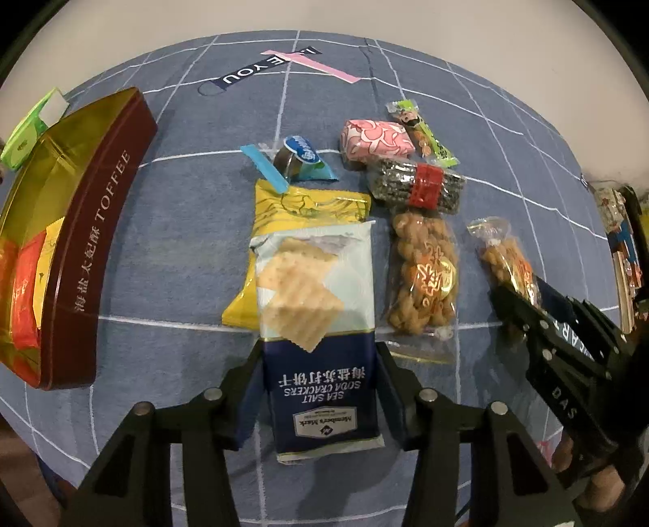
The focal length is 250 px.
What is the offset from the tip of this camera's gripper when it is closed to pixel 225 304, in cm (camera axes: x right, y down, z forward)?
(-5.3, -2.1, 0.2)

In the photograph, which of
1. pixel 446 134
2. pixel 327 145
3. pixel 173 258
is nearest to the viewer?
pixel 173 258

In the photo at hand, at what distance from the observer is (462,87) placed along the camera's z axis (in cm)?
23.4

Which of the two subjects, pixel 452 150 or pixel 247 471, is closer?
pixel 247 471

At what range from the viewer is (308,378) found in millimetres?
101

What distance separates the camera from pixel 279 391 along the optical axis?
0.099m

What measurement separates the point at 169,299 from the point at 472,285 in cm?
19.9

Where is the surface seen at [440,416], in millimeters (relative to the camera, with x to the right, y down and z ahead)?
(37, 42, 61)

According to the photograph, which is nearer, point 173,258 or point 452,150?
point 173,258

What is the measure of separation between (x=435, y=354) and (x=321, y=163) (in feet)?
0.444

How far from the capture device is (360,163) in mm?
158

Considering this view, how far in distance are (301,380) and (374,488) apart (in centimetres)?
9.6

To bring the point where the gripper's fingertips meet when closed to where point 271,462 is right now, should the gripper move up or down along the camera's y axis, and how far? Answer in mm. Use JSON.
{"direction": "down", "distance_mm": 69}

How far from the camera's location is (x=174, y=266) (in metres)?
0.134

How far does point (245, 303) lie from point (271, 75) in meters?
0.234

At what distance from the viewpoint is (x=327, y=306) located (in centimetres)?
10.4

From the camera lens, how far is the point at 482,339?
0.143 m

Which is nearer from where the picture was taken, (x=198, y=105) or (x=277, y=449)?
(x=277, y=449)

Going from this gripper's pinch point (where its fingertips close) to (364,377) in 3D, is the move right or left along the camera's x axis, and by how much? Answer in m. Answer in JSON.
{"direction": "right", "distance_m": 0.020}

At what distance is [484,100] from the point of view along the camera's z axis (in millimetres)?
235

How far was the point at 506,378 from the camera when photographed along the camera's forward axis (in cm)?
13.7

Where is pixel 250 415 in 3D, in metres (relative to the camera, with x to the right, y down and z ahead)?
(-0.025, 0.049, 0.077)

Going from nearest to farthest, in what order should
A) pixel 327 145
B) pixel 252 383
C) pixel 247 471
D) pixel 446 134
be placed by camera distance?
pixel 252 383, pixel 247 471, pixel 327 145, pixel 446 134

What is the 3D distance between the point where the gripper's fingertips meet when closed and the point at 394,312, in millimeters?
44

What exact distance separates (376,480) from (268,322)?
4.69 inches

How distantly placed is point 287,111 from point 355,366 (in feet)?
0.652

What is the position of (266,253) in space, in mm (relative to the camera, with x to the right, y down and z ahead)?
(-23, -11, 104)
